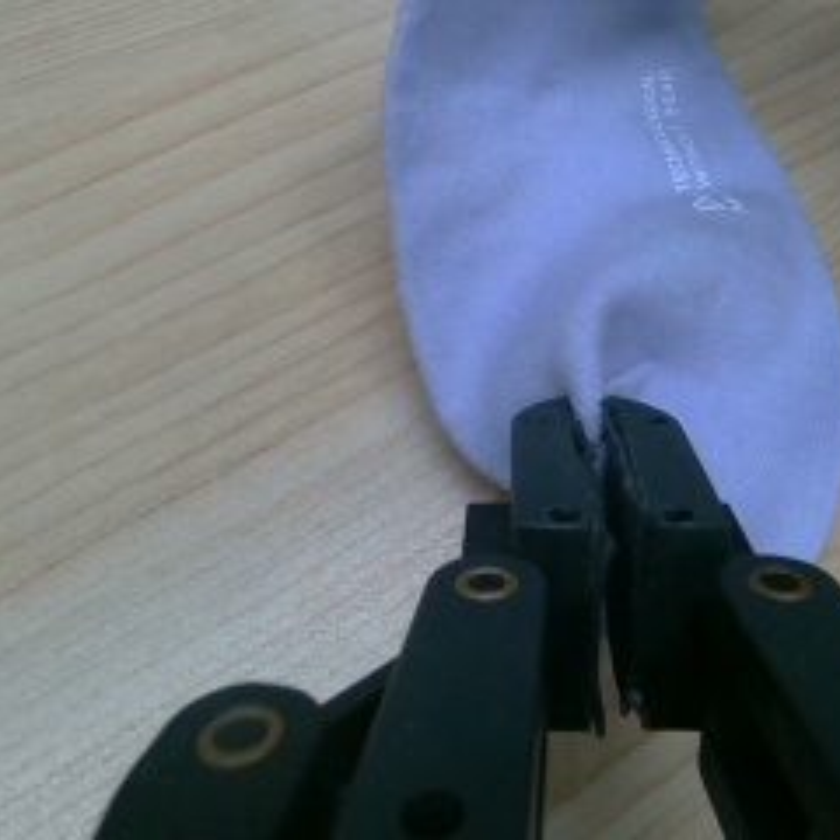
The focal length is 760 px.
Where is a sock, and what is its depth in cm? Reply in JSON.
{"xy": [610, 267], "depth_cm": 10.2}
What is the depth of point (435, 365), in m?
0.107
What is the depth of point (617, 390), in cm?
10.1
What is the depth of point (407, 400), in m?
0.121
